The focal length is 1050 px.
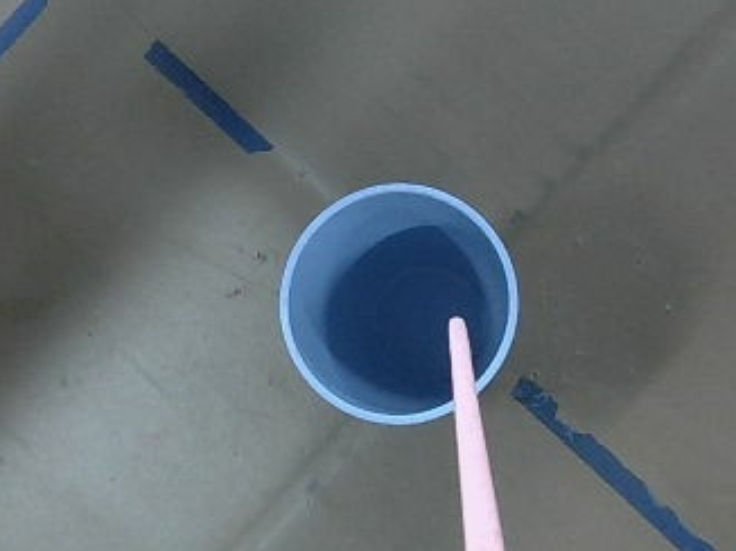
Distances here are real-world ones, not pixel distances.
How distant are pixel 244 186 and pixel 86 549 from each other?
174mm

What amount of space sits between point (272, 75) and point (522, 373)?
17.2cm

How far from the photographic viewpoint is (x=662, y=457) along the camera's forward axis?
16.72 inches

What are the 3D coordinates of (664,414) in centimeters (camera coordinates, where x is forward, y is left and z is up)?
(42.7, -12.2, -5.7)

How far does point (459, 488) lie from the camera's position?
437 mm

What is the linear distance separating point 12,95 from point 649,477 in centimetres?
33.0

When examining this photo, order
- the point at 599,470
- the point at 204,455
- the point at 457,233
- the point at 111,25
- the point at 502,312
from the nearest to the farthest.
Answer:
the point at 502,312
the point at 457,233
the point at 599,470
the point at 204,455
the point at 111,25

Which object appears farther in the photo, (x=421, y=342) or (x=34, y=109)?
(x=34, y=109)

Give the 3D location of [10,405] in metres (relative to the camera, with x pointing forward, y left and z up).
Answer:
(0.476, 0.160, -0.058)

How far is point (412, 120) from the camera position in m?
0.459

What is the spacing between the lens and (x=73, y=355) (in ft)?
1.553

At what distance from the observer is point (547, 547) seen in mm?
428

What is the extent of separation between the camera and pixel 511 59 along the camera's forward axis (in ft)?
1.492

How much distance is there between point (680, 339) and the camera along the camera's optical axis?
16.89 inches

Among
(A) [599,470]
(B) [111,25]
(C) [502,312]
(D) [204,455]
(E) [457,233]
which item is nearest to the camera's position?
(C) [502,312]

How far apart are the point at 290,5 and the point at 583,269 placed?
175mm

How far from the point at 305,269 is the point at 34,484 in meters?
0.190

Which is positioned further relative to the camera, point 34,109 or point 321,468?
point 34,109

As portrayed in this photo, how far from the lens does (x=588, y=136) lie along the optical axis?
1.461 ft

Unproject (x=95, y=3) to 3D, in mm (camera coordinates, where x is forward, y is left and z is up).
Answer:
(491, 124, 124)

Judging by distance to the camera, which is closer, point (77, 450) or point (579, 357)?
point (579, 357)

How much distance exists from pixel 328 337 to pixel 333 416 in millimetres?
67

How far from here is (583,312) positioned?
437mm
